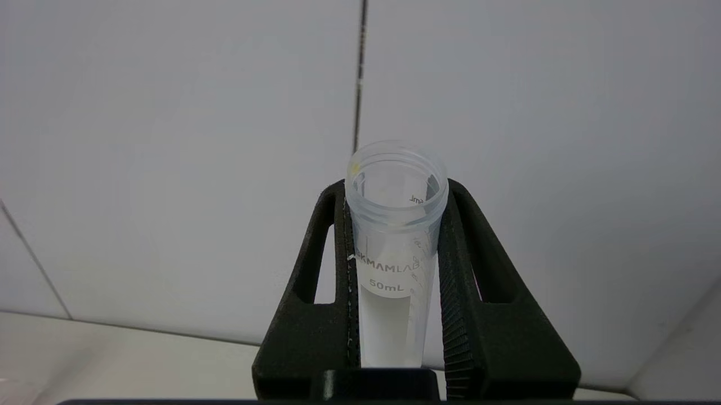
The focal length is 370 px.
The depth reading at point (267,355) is 10 centimetres.
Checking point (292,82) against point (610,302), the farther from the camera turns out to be point (610,302).
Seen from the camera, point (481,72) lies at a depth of 29 centimetres.
